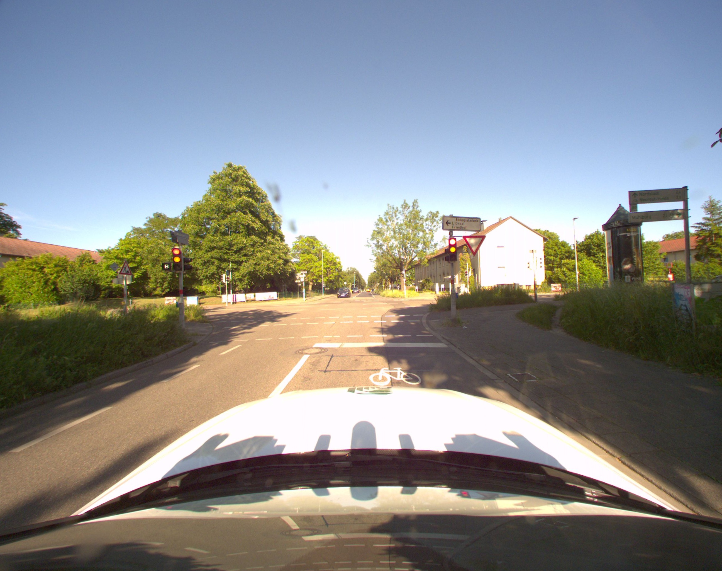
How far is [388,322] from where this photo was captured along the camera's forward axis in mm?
10877

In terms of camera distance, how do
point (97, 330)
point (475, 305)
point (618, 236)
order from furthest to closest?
point (618, 236) > point (475, 305) > point (97, 330)

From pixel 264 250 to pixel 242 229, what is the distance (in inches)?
125

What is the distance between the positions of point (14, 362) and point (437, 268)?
54.0 metres

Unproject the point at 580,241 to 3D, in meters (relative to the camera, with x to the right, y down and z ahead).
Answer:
(29.75, -5.75, 37.42)

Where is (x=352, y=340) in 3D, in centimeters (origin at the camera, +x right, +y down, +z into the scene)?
(-38, 155, 760)

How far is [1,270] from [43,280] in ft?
13.8

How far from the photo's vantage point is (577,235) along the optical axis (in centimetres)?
3175

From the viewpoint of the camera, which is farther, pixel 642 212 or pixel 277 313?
pixel 277 313

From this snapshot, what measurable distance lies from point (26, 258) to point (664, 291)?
6266cm

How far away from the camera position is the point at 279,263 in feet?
95.6

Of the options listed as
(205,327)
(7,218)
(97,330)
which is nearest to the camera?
(97,330)

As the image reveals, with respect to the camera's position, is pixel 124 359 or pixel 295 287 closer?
pixel 124 359

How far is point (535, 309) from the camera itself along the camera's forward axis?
9839mm

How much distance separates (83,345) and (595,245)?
144 feet

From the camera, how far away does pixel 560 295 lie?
7951mm

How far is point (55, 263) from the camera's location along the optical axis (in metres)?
32.0

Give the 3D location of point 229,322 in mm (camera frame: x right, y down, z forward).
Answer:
(-6652, 1846, 13184)

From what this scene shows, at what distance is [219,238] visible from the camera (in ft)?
96.2

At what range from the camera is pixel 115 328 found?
5.91 m

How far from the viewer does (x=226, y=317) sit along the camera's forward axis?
15987 millimetres

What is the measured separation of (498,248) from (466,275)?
439 inches
